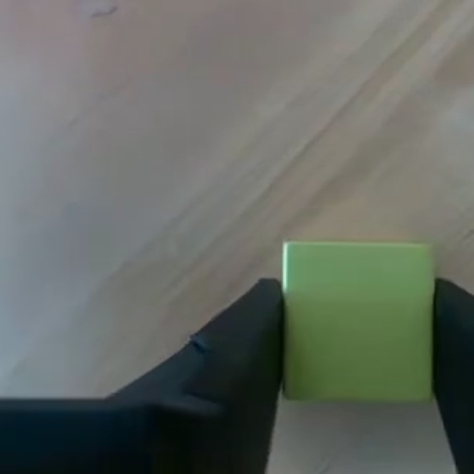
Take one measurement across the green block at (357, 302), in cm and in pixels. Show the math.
Physical size ≈ 3.0 cm
Opposite edges: (356, 399), (358, 243)
Size in the image = √((358 − 356)² + (399 − 243)²) = 156 px
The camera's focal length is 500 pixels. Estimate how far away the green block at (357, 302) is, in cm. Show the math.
Depth = focal length × physical size / size in the image = 500 × 3.0 / 156 = 9.6 cm
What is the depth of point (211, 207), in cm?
11.0
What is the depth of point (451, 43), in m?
0.11
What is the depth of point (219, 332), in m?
0.08
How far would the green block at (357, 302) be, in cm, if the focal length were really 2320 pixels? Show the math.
Depth = focal length × physical size / size in the image = 2320 × 3.0 / 156 = 44.6 cm
